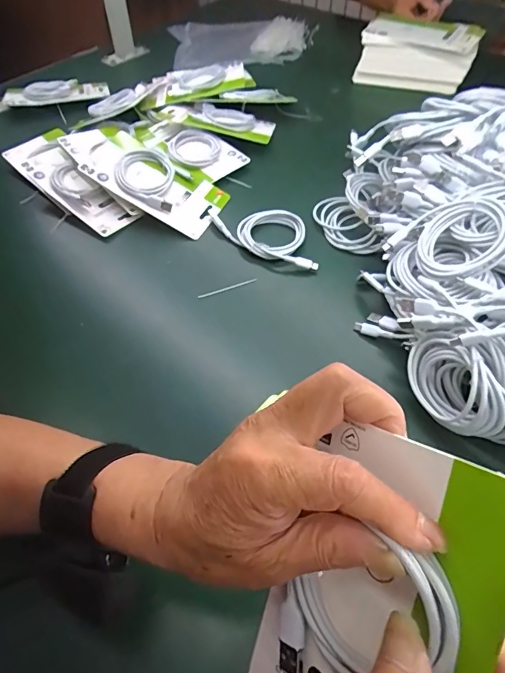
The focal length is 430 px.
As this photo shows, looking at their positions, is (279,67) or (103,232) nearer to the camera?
(103,232)

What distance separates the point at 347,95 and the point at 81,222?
20.58 inches

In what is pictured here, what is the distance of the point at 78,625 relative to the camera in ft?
1.018

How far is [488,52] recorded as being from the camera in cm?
86.0

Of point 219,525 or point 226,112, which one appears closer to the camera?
point 219,525

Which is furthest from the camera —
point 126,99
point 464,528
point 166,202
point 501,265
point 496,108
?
point 126,99

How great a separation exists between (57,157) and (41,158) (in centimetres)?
2.1

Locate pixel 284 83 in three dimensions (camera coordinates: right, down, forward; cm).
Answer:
(5.5, -44.4, 73.1)

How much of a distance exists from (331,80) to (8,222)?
60.8 cm

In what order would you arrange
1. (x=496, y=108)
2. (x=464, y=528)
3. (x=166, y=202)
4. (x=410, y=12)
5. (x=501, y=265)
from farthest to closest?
(x=410, y=12), (x=166, y=202), (x=496, y=108), (x=501, y=265), (x=464, y=528)

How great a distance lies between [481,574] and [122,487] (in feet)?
0.596

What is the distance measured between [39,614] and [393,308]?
400 mm

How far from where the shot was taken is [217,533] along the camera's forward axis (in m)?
0.198

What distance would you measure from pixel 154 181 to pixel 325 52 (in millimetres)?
527

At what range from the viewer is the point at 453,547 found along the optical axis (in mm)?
186

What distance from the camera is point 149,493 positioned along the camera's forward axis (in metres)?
0.245

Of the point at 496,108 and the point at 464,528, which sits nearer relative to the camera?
the point at 464,528

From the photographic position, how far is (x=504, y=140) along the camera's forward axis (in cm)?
43.6

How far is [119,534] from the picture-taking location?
23.8 centimetres

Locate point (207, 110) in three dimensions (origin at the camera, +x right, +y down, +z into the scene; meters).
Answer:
(-0.071, -0.358, 0.653)

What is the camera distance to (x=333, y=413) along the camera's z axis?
0.655 feet

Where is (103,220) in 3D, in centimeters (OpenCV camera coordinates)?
(-19.6, -15.3, 54.6)

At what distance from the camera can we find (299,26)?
34.69 inches
